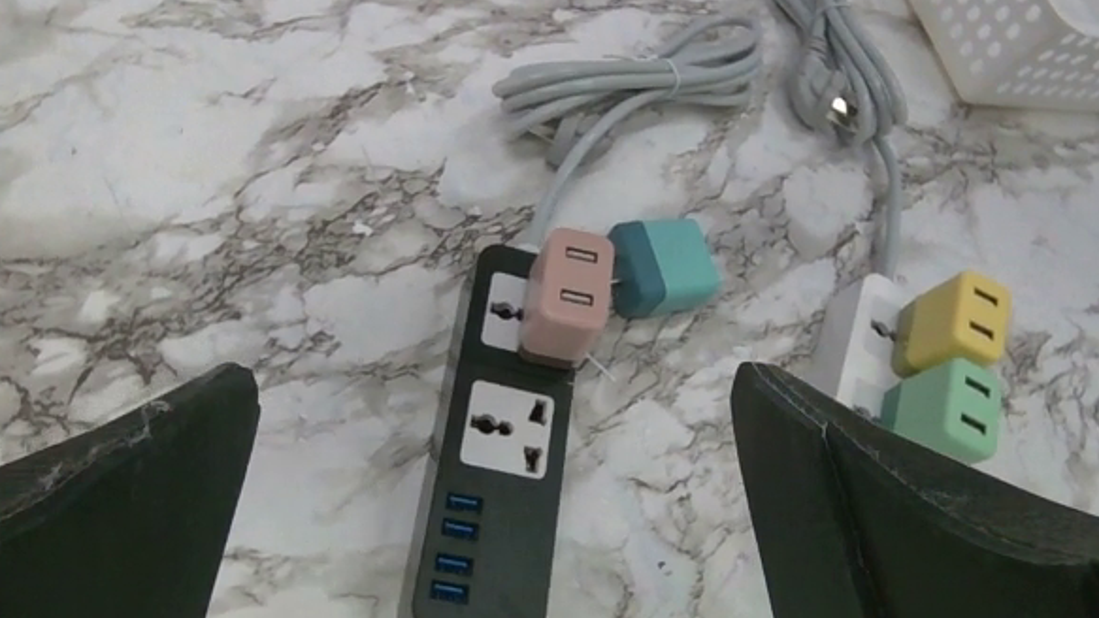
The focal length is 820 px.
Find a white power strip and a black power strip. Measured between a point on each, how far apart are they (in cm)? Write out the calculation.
White power strip: at (854, 375), depth ≈ 37.9 cm
Black power strip: at (477, 590), depth ≈ 28.7 cm
Offset in the image plane ≈ 18.1 cm
Depth offset = 37.9 − 28.7 = 9.2 cm
Total distance = √(offset in the image plane² + depth offset²) = √(18.1² + 9.2²) = 20.3 cm
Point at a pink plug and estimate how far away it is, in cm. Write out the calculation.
Location: (572, 272)
Edges: (557, 366), (580, 231)
Apparent size = √((580 − 557)² + (366 − 231)²) = 137 px
True size ≈ 5.4 cm
Depth = focal length × true size / apparent size = 820 × 5.4 / 137 = 32.3 cm
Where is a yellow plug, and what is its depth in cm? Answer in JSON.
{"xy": [954, 319], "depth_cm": 35.4}
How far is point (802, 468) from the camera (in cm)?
11.5
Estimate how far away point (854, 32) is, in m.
0.481
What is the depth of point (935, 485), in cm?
8.9
